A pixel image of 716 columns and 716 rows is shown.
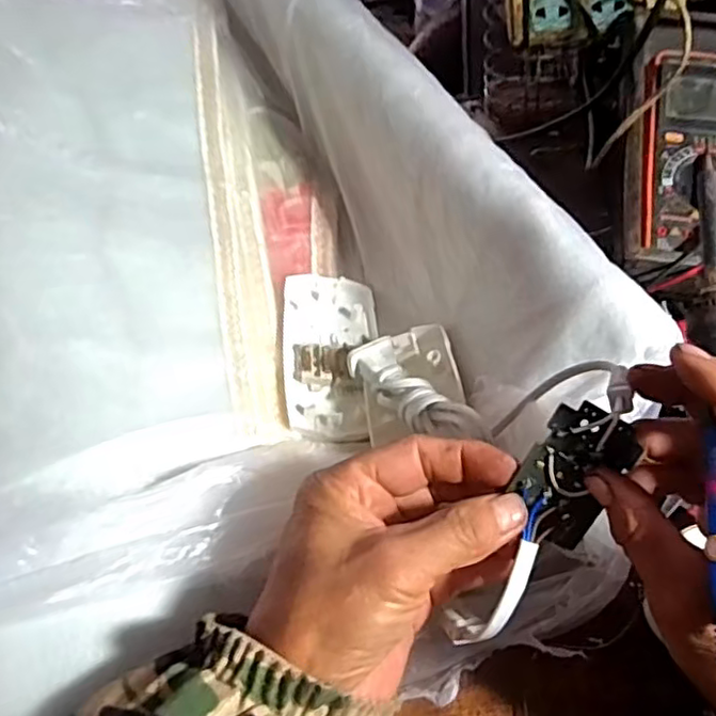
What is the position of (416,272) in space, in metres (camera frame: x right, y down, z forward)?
(0.039, -0.047, 0.410)

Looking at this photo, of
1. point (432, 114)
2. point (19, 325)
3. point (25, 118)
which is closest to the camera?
point (19, 325)

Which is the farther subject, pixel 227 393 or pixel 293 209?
pixel 293 209

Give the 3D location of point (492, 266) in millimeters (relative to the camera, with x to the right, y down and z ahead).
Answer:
(74, -47, 361)

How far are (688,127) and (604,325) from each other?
9.90 inches

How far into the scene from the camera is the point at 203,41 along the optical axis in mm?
504

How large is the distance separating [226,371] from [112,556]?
11.8cm

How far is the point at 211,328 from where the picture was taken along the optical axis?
0.395 m

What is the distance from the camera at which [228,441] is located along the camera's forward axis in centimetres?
35.8

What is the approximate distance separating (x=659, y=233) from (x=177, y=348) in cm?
31.3

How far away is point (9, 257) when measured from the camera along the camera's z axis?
37.6 centimetres

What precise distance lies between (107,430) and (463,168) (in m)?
0.216

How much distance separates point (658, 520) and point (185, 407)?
23.3cm

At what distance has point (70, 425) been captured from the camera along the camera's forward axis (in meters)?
0.334

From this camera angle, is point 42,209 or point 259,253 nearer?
point 42,209

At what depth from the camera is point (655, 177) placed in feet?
1.535

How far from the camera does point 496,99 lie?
63.2 cm

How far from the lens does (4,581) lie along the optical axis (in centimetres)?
28.9

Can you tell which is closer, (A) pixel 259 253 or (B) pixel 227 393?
(B) pixel 227 393

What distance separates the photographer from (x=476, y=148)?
37.6 centimetres

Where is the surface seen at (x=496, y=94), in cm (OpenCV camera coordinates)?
(13.3, -23.4, 63.9)

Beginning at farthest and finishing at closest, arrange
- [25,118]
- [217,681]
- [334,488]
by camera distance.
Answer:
[25,118] > [334,488] > [217,681]

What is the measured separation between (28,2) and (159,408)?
0.274 metres
